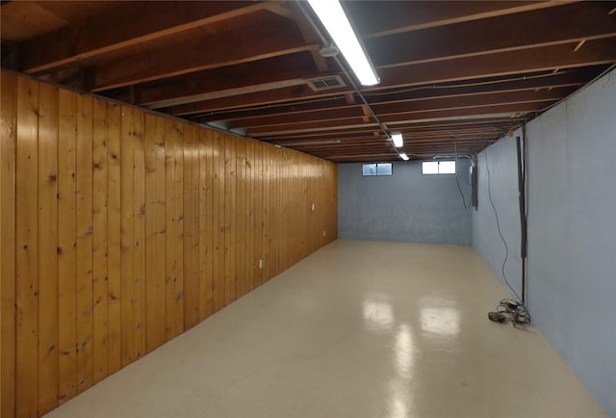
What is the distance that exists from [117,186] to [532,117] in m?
4.09

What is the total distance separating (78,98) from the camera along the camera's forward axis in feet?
7.22

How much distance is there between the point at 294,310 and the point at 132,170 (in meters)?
2.31

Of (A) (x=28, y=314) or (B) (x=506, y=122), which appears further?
(B) (x=506, y=122)

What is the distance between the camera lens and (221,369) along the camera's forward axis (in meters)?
2.51

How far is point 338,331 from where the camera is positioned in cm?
318

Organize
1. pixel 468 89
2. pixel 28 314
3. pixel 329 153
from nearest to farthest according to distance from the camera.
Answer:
pixel 28 314, pixel 468 89, pixel 329 153

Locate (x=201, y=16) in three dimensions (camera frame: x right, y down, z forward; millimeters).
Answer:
(-487, -879, 1436)

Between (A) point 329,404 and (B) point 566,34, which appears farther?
(A) point 329,404

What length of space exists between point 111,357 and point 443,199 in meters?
7.72

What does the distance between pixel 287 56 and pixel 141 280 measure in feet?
7.22

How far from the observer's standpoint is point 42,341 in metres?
2.00

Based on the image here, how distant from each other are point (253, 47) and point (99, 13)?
80 centimetres

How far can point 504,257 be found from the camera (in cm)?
454

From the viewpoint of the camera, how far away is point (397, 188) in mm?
8523

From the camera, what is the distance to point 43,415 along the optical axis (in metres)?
2.00

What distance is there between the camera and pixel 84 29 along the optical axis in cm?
171

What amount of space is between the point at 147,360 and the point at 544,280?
12.1 ft

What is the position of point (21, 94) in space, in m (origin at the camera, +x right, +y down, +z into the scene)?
(-1.71, -0.68, 1.88)

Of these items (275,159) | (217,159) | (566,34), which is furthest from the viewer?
(275,159)

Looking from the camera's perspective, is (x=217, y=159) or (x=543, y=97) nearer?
(x=543, y=97)

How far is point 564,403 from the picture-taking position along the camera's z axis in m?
2.07

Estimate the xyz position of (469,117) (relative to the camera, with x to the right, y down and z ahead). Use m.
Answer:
(1.74, -0.98, 3.38)
